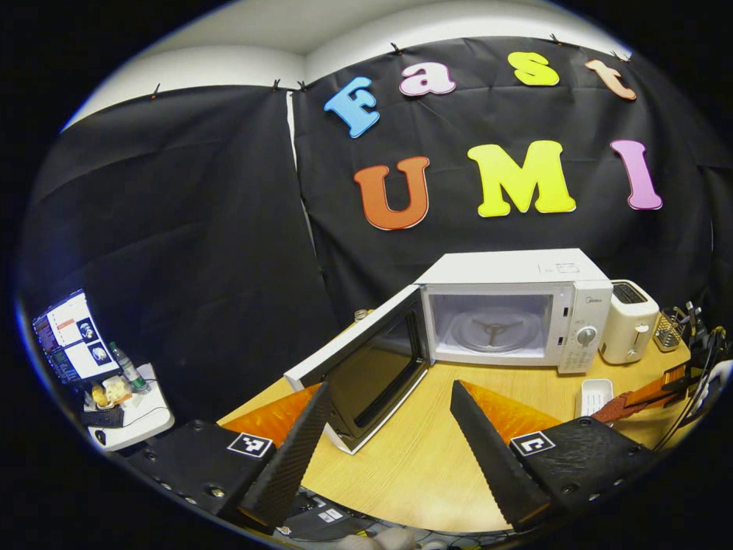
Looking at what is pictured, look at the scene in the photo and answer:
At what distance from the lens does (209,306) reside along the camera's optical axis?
0.81m

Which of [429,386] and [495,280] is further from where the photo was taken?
[429,386]

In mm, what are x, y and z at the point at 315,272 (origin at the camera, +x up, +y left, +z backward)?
(13, 215, -1030)

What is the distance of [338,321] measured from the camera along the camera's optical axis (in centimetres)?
110.1

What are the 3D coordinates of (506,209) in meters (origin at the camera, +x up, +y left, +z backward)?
(0.244, -0.443, -0.678)

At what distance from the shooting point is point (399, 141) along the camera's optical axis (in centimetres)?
78.0

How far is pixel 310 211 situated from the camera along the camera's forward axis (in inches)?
38.70

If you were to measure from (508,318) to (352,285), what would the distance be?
63.5 cm

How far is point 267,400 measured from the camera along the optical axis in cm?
49.4

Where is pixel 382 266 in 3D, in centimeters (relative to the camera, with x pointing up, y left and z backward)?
(3.5, -6.0, -94.1)

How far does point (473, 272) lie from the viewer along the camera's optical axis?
48.2 centimetres

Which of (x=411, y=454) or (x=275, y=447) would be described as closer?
(x=275, y=447)

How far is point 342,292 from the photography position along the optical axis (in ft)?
3.48

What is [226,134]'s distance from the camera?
76.3 cm

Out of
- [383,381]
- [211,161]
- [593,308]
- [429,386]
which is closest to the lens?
[593,308]

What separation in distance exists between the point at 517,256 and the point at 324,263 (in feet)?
2.48

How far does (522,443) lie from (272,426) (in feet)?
0.34

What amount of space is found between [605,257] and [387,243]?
79.4 cm

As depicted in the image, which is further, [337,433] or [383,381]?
[383,381]

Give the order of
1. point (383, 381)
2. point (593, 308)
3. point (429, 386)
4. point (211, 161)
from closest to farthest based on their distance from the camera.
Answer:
point (593, 308) → point (383, 381) → point (429, 386) → point (211, 161)

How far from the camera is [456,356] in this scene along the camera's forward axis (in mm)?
516

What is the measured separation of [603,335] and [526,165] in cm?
61.2

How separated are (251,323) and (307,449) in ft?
3.04
